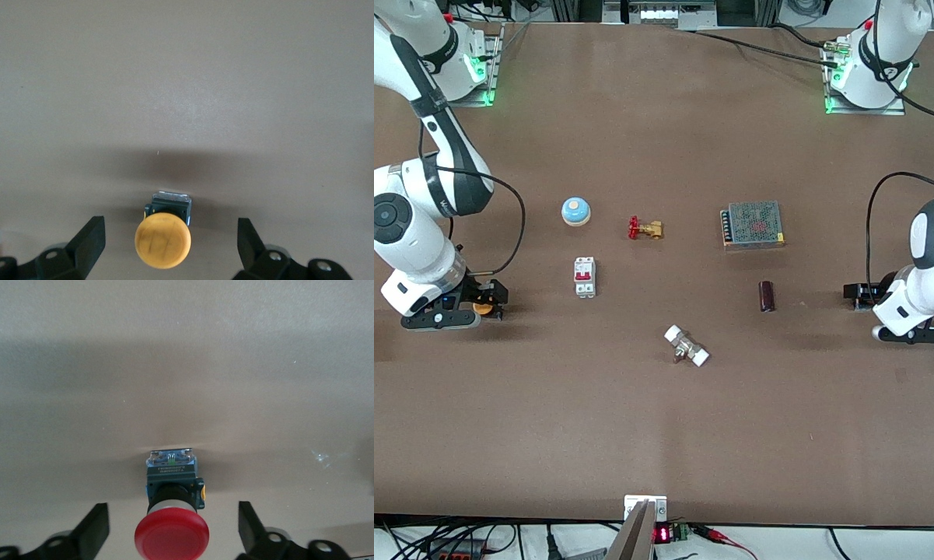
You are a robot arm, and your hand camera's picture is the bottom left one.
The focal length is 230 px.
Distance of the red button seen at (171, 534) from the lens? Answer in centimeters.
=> 11.3 cm
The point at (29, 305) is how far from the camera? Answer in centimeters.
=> 13.8 cm
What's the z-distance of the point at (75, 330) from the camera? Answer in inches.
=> 5.7 in
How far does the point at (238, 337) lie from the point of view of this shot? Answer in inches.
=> 6.1 in
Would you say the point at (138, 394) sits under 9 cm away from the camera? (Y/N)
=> N
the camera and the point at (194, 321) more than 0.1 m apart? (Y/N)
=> Y
